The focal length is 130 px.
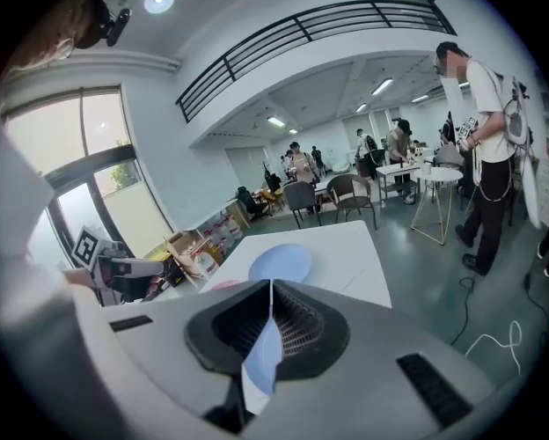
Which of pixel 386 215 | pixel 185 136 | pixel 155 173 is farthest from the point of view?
pixel 185 136

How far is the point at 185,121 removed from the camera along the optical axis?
240.4 centimetres

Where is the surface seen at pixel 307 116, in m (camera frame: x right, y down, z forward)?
(1.215, -3.774, 4.022)

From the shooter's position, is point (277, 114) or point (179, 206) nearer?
point (179, 206)

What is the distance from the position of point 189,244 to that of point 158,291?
3.792 ft

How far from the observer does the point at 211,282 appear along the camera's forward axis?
0.576 m

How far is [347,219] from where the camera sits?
194.7 centimetres

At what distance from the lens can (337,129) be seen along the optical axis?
4.164 m

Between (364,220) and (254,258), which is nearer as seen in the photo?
(254,258)

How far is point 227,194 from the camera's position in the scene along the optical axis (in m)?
3.541

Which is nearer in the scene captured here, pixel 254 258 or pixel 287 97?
pixel 254 258

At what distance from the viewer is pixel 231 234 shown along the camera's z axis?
8.761 feet

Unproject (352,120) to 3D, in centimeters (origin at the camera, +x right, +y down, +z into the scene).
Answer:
(309.1, -392.4, 402.3)

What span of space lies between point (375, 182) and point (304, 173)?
82.35 inches

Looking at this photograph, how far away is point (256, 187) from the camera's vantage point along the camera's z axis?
5166 mm

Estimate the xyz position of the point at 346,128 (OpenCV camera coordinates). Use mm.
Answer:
(2874, -3616, 4270)

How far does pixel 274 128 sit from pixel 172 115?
3.524m

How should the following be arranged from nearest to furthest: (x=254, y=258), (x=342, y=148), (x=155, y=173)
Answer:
(x=254, y=258) < (x=155, y=173) < (x=342, y=148)

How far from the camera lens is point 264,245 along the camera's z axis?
70.4cm

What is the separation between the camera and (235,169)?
4.156 metres

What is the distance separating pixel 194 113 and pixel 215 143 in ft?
3.542

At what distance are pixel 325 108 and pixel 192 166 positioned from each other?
14.952 ft

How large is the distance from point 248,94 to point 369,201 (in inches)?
95.41
